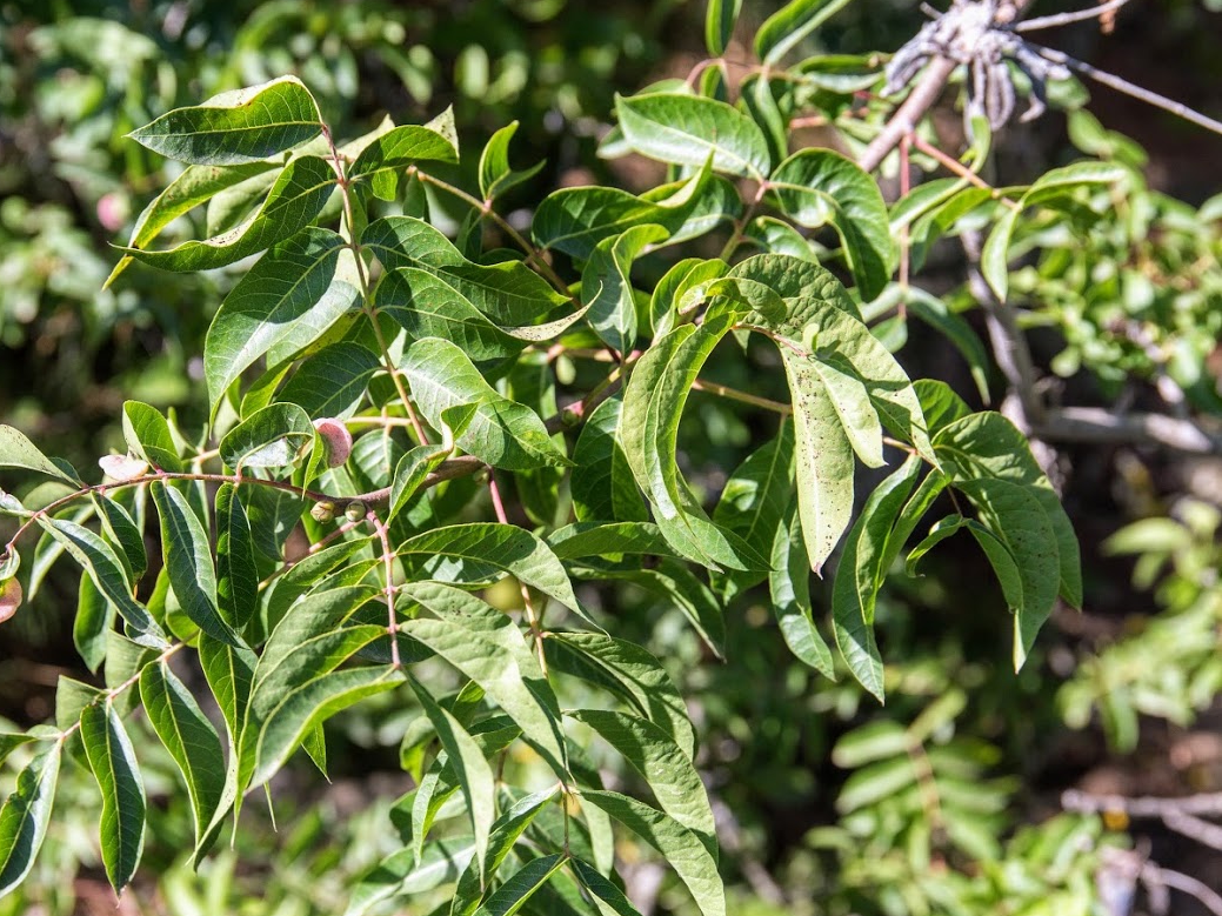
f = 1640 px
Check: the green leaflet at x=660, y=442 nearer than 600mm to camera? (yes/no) Yes.
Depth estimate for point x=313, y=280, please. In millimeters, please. About 423mm.
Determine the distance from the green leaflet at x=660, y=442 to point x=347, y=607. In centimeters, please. About 8.3cm.
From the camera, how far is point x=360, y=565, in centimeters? About 39.7cm.
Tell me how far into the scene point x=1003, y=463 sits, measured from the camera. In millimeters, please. About 415mm.
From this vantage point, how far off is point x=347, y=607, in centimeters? About 38.3cm.
